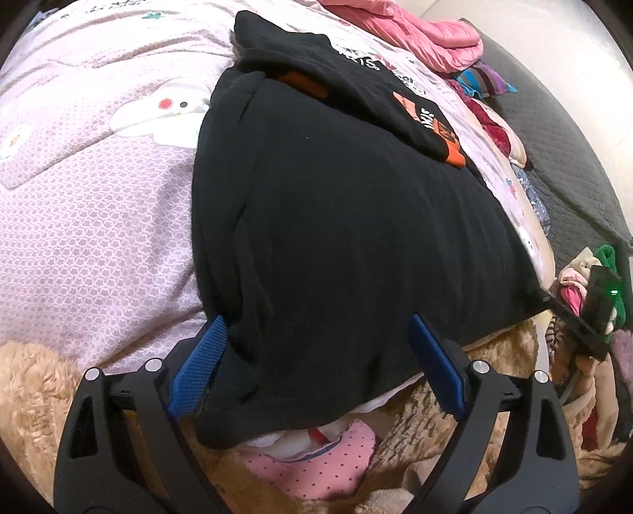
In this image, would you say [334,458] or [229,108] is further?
[334,458]

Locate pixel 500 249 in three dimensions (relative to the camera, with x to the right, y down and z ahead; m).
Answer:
(0.230, -0.003, 0.241)

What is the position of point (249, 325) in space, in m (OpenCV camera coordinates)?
(-0.028, 0.031, 0.096)

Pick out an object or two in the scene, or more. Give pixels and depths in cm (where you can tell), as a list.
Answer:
- pink dotted garment (316,466)
- striped garment (486,82): 91.1 cm
- black shirt (336,206): 13.3 cm
- pink quilted bedspread (79,221)
- pink puffy jacket (427,35)
- tan fleecy blanket (35,395)

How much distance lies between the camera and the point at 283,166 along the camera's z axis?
123mm

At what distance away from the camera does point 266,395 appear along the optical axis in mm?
95

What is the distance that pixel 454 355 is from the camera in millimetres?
73

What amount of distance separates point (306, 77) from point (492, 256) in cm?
26.7

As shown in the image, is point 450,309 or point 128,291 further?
point 450,309

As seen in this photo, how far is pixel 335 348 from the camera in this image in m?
0.112

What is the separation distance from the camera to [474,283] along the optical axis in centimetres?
18.5

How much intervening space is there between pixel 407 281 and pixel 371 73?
0.341 meters

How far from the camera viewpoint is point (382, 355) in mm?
124

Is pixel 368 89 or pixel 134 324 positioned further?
pixel 368 89

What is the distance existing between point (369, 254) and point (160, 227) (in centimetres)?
10.8

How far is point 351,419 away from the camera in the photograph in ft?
1.275

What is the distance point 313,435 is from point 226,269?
1.931 ft

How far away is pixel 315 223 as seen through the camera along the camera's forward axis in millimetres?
122
